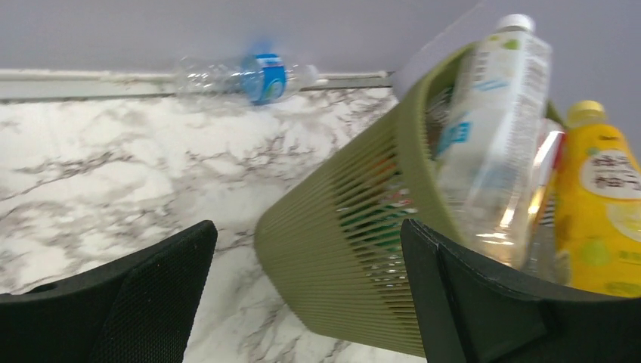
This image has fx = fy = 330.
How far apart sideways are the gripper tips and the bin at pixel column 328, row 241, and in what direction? 1.2 cm to the right
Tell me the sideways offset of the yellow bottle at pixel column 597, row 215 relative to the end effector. 20.7 cm to the right
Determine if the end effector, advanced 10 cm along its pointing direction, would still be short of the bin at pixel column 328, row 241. no
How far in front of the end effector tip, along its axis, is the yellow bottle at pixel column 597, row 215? 5.1 cm
